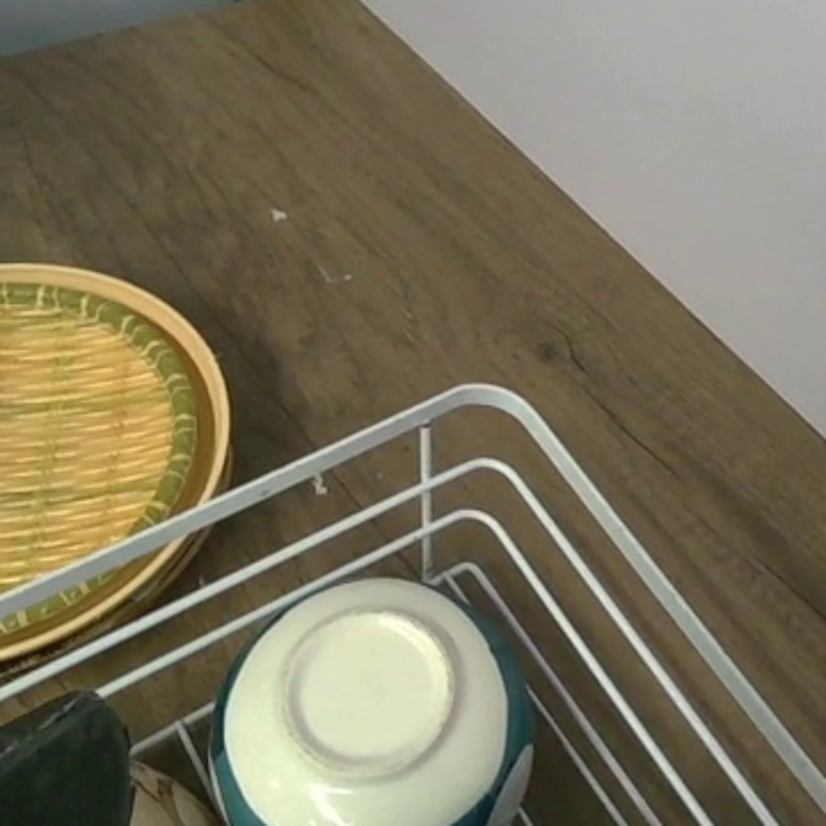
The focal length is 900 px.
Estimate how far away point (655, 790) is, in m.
0.361
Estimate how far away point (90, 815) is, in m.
0.088
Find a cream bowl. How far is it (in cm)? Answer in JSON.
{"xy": [369, 737], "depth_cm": 27.9}
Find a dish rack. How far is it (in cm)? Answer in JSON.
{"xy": [486, 559], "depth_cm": 41.1}
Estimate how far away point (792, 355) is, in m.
0.475
